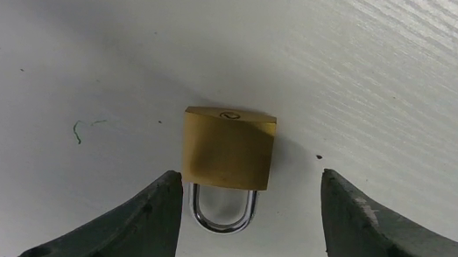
### How far away along the pointing direction is the small brass padlock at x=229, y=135 from the gripper fingertips?
0.5 inches

